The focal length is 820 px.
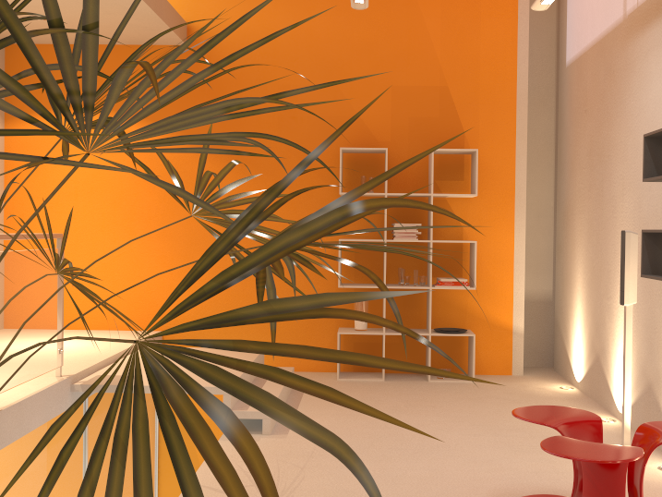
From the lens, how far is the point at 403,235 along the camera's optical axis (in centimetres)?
703

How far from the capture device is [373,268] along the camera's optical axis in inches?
292

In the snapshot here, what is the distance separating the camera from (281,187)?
4.65 feet

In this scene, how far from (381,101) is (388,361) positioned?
639cm

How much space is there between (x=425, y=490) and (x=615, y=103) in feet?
10.7

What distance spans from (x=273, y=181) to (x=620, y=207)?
3.11m

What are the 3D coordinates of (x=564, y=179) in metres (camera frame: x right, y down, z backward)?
(2.11, -0.62, -7.33)

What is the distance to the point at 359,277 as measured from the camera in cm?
742

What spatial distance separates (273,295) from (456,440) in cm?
294

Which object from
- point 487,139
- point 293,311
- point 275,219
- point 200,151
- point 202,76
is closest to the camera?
point 293,311

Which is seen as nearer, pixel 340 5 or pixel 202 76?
pixel 202 76

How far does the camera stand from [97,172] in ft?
24.6

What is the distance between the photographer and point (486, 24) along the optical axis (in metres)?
7.32

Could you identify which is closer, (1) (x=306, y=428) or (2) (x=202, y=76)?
(1) (x=306, y=428)

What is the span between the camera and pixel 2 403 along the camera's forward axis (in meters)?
4.41

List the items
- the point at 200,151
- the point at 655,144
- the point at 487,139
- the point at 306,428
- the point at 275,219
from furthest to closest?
1. the point at 487,139
2. the point at 655,144
3. the point at 275,219
4. the point at 200,151
5. the point at 306,428

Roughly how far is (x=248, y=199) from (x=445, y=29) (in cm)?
470

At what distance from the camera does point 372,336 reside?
7428mm

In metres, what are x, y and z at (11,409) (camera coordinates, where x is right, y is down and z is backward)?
(-1.68, 0.85, -4.35)

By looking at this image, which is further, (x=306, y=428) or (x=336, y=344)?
(x=336, y=344)

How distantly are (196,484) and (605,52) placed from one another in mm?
5739

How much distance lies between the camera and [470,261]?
286 inches

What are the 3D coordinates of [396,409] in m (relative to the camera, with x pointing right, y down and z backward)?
(0.48, 1.17, -5.93)
